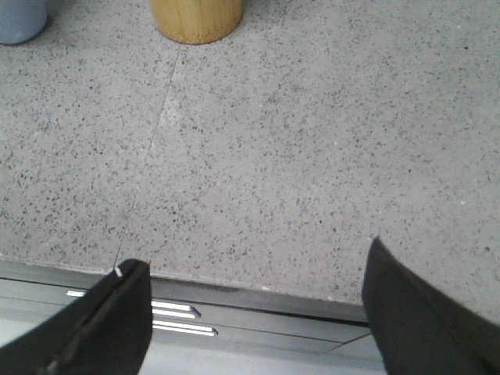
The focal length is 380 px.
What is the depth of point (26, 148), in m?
0.288
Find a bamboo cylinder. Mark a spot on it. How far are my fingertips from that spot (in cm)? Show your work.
Where the fingertips would meet: at (257, 284), depth: about 11.7 cm
Bamboo cylinder: at (188, 21), depth: about 31.0 cm
Ahead = object depth - fingertip depth = 31.0 - 11.7 = 19.3 cm
Right of the fingertips: about -5.0 cm
Down from the fingertips: about -15.7 cm
Distance = sqrt(ahead^2 + right^2 + down^2) = sqrt(19.3^2 + (-5.0)^2 + (-15.7)^2) = 25.4 cm
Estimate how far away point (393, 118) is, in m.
0.292
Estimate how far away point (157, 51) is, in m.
0.329
